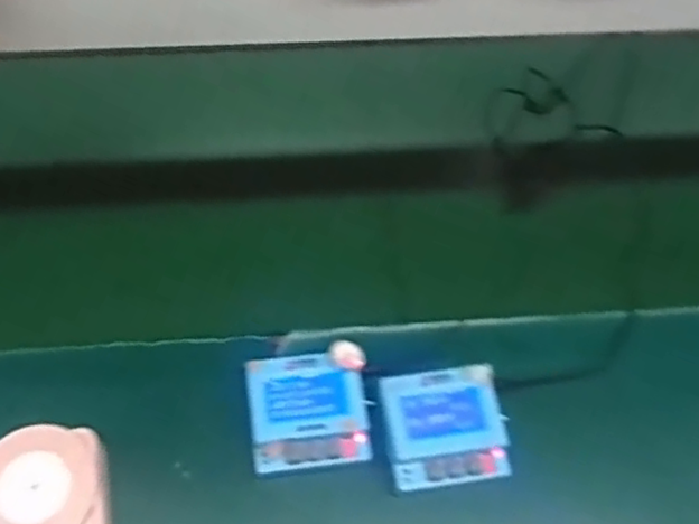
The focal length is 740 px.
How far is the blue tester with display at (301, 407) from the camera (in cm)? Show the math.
Opposite edges: (249, 418), (367, 406)
Actual size ≈ 10.7 cm
Apparent size = sqrt((367 - 249)^2 + (418 - 406)^2) = 119 px
Depth = focal length * actual size / apparent size = 740 * 10.7 / 119 = 66.5 cm
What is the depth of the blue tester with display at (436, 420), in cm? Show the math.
Opposite edges: (386, 437), (506, 418)
Actual size ≈ 11.0 cm
Apparent size = sqrt((506 - 386)^2 + (437 - 418)^2) = 121 px
Depth = focal length * actual size / apparent size = 740 * 11.0 / 121 = 67.3 cm
